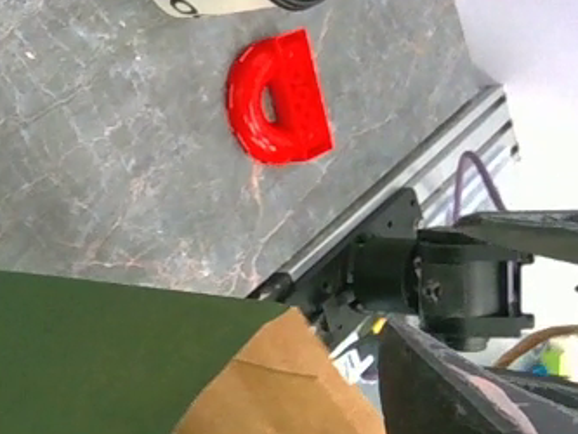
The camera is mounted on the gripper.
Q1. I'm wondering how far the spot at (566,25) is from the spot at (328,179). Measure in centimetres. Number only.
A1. 31

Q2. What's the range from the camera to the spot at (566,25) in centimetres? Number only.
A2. 78

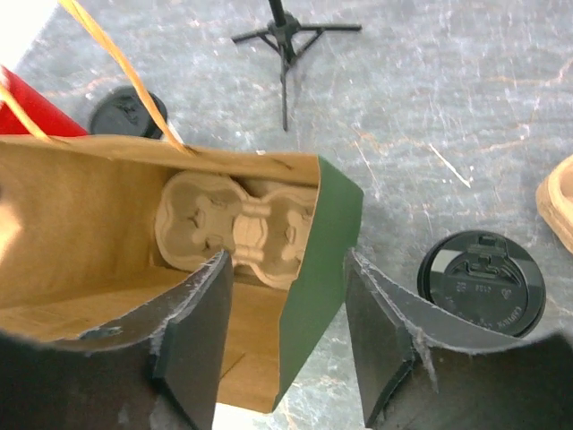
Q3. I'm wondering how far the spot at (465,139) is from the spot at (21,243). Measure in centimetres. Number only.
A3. 45

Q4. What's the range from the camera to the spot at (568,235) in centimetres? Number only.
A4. 34

